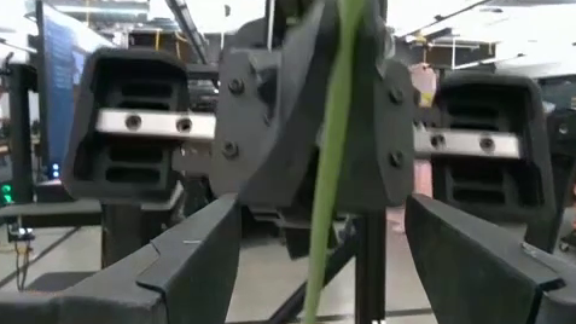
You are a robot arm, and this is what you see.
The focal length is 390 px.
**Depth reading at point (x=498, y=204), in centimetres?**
Roughly 15.8 cm.

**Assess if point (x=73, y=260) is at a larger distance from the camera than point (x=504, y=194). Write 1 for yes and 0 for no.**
1

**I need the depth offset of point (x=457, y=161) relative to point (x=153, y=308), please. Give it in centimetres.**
Roughly 10.4 cm farther from the camera.

